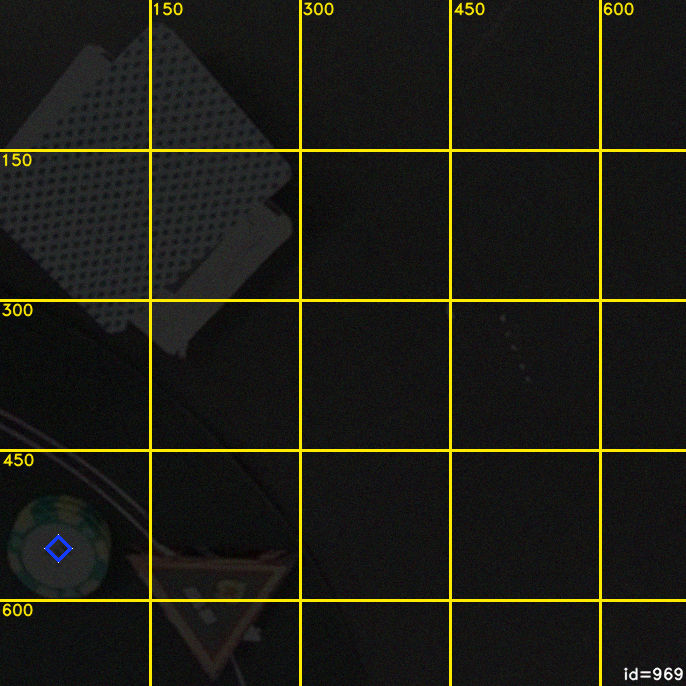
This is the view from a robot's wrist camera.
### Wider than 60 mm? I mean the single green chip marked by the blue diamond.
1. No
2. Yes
1. No

